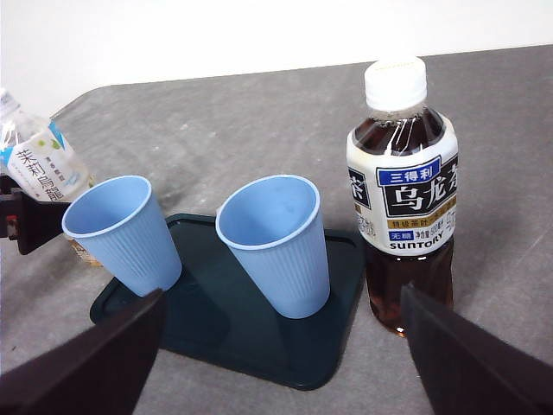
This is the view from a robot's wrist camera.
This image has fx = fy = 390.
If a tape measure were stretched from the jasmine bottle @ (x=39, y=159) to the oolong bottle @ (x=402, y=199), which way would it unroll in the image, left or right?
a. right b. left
a
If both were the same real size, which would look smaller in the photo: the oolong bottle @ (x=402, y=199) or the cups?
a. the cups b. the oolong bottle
a
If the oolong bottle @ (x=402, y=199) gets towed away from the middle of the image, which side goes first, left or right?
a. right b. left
a
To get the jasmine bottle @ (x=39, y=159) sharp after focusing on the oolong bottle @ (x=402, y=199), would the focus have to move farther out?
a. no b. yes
b
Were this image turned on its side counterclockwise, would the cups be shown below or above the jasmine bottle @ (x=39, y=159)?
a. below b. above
b
